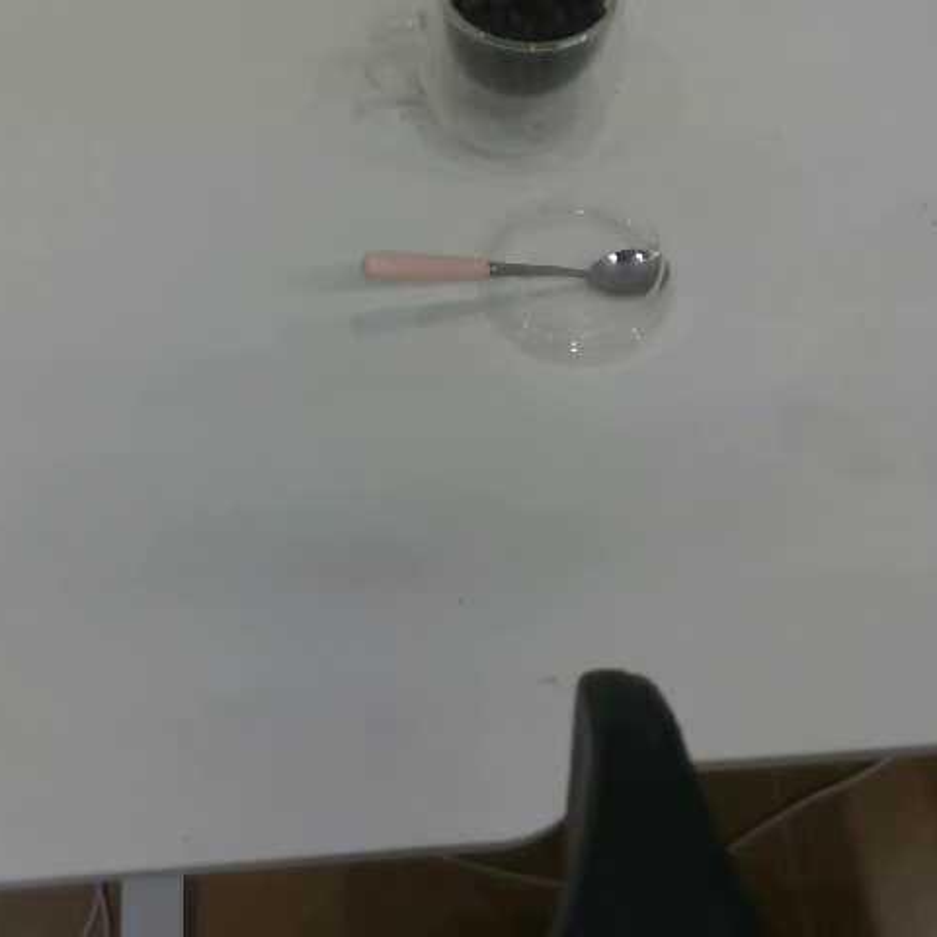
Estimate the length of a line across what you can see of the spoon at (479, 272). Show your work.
Physical size ≈ 13.9 cm
Endpoints: (362, 272), (660, 272)
Size in pixels = 660 - 362 = 298 px
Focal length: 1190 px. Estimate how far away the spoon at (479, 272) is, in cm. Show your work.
Depth = focal length × physical size / size in pixels = 1190 × 13.9 / 298 = 55.5 cm
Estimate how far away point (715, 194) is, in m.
0.586
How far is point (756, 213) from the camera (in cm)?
58.0
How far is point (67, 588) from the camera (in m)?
0.499
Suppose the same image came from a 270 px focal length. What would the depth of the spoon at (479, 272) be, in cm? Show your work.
Depth = focal length × physical size / size in pixels = 270 × 13.9 / 298 = 12.6 cm
